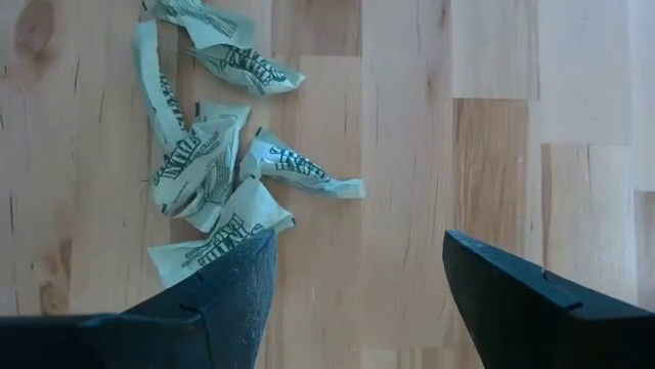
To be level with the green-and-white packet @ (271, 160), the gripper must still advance 1.6 in.
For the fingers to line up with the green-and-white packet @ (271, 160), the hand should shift 1.4 in left.
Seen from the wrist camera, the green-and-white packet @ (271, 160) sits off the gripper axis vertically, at 0.6 in up.
